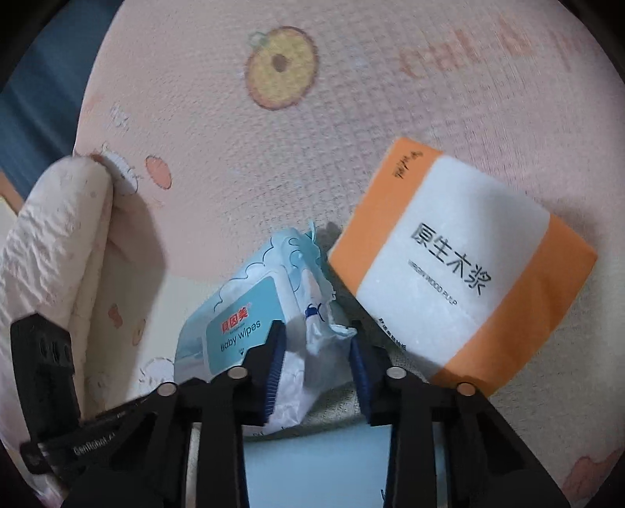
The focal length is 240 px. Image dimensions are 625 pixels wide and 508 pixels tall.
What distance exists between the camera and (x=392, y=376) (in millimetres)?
78

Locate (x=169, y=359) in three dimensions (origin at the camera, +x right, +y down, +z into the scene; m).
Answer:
(-0.201, 0.136, 0.274)

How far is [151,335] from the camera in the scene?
33.5 cm

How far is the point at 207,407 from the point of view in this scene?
0.06m

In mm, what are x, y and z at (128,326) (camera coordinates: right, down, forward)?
(-409, 142, 405)

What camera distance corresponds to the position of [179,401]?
0.213ft

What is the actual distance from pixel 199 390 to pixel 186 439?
0.067 ft

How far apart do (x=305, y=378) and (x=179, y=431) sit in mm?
80

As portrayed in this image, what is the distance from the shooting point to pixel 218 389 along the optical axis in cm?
7.2

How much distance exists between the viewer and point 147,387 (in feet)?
0.87

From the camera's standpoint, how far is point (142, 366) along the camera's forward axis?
11.90 inches

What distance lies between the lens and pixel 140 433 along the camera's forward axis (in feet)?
0.15

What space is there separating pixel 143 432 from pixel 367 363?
0.09 metres

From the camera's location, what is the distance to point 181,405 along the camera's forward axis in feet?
0.21

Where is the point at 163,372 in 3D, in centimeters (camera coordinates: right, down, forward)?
(-21.0, 15.5, 26.4)
